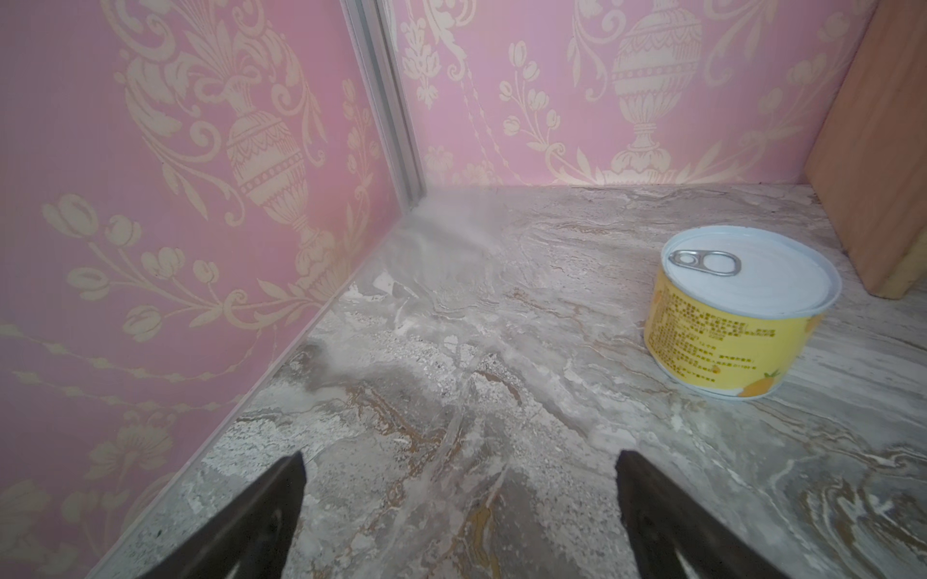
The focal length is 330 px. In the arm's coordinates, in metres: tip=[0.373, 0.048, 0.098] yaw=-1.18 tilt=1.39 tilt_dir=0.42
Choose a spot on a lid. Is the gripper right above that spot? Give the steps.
Lid: pixel (745, 270)
Where the gripper would land: (487, 566)
Offset right in the picture ≈ 0.151 m
Offset up in the picture ≈ 0.097 m
Picture right, in the arm's axes = (cos(yaw), sin(yaw)) = (cos(-1.18), sin(-1.18)) = (0.381, -0.925)
Picture up, in the arm's axes = (-sin(yaw), cos(yaw)) = (0.925, 0.381)
Move = offset right × picture right + offset up × picture up = 0.151 × (0.381, -0.925) + 0.097 × (0.925, 0.381) = (0.147, -0.103) m
Goal = tip + move = (0.373, 0.048) + (0.147, -0.103) = (0.520, -0.055) m
Distance to move = √(0.147² + (-0.103)²) = 0.179 m
Lined up (within 0.02 m)? 0.179 ≥ 0.02, so no
